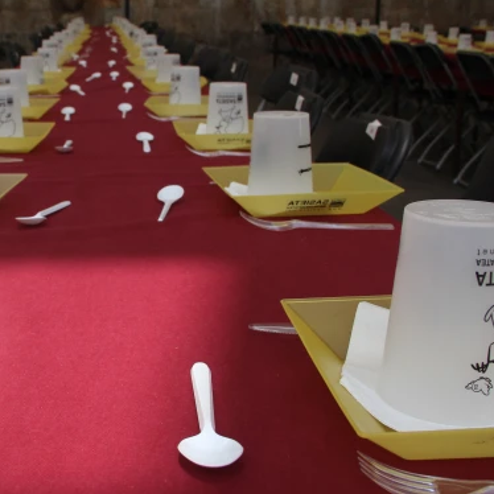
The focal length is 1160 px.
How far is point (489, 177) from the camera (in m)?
1.359
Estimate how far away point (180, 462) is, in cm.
67.8
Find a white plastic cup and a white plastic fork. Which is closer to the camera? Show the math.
White plastic cup: pixel (458, 313), depth: about 66.7 cm
White plastic fork: pixel (313, 225), depth: about 107.9 cm
Depths: 66.7 < 107.9
Answer: white plastic cup
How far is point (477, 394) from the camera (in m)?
0.676
